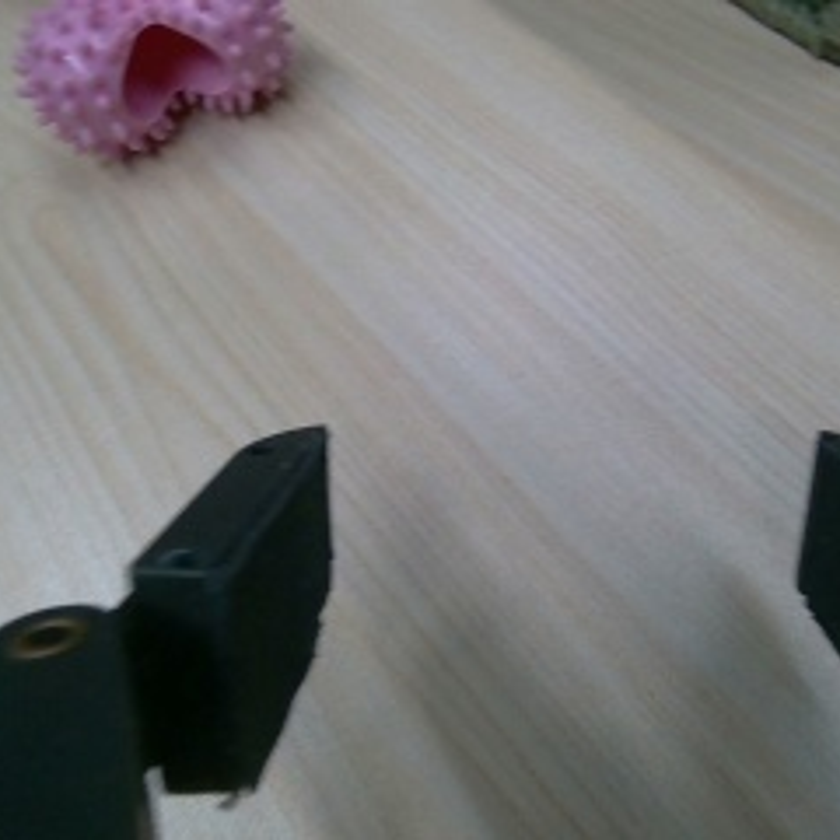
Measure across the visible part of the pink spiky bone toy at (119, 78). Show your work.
Physical size: about 5.2 cm
Edges: (22, 78), (281, 78)
Size in pixels = 281 - 22 = 259 px
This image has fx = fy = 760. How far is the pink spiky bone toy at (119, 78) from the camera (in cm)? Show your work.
Distance = focal length * physical size / size in pixels = 760 * 5.2 / 259 = 15.3 cm
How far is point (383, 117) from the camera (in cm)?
17.6
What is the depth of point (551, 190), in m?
0.161
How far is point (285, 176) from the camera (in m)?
0.170
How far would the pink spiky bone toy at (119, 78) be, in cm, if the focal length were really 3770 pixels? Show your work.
Distance = focal length * physical size / size in pixels = 3770 * 5.2 / 259 = 75.7 cm
